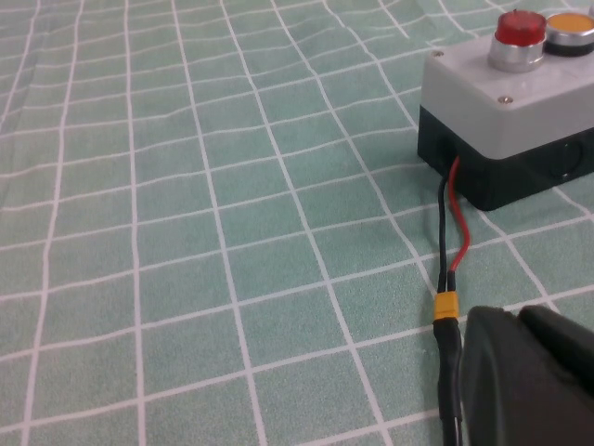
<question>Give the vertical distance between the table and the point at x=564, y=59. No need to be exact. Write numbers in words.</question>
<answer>Sixty-five millimetres.</answer>
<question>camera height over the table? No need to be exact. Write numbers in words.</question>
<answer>Two hundred sixteen millimetres.</answer>
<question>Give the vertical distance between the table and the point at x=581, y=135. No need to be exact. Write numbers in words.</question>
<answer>Thirty-one millimetres.</answer>
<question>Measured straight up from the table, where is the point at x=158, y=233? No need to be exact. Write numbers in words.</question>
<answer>Zero millimetres.</answer>
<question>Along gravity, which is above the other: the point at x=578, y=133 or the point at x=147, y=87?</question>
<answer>The point at x=578, y=133.</answer>
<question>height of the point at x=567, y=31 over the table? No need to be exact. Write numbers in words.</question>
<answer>Seventy-seven millimetres.</answer>
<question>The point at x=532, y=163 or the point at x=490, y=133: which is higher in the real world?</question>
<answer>The point at x=490, y=133.</answer>
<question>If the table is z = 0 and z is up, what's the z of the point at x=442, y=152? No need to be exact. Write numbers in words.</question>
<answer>Sixteen millimetres.</answer>
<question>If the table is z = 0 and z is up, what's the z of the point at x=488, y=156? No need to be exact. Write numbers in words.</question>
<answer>Thirty-five millimetres.</answer>
